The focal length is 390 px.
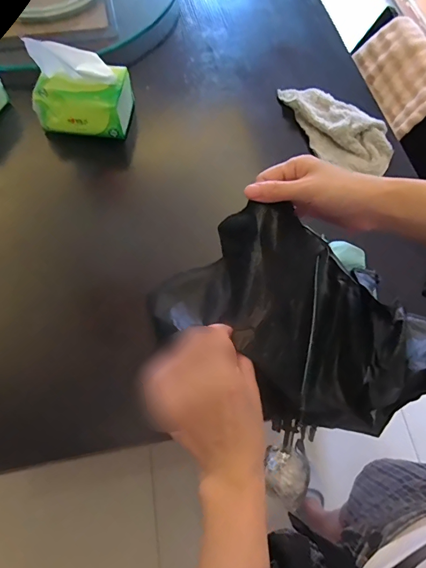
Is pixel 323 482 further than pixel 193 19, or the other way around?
pixel 323 482

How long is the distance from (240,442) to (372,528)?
0.635ft

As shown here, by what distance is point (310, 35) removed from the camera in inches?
31.88

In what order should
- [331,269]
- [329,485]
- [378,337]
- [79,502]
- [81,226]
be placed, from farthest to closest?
[79,502] > [329,485] > [81,226] > [331,269] > [378,337]

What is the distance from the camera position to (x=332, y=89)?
70.5cm

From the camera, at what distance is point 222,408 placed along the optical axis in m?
0.288

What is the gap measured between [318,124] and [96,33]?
1.628 ft

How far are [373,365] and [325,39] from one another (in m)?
0.725

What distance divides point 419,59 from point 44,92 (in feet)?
2.306

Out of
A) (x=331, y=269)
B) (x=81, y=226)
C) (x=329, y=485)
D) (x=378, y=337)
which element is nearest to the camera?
(x=378, y=337)

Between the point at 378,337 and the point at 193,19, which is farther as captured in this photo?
the point at 193,19

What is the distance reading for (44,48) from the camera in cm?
56.1

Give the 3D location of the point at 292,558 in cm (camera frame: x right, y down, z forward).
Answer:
(5.9, 20.5, 29.3)

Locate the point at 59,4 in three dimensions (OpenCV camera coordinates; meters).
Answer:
(-0.320, -0.582, 0.815)

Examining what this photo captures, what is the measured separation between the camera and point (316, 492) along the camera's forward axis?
3.648 ft

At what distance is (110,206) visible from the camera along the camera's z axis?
2.474 ft

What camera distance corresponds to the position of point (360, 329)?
39.8 cm

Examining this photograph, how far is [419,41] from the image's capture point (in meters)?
0.786

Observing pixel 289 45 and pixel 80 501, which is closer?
pixel 289 45

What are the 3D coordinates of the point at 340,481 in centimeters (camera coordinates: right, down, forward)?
(37.1, 57.2, 113.4)

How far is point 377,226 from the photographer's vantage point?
340mm

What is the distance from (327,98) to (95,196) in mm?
457

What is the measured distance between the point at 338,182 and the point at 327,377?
0.634 ft
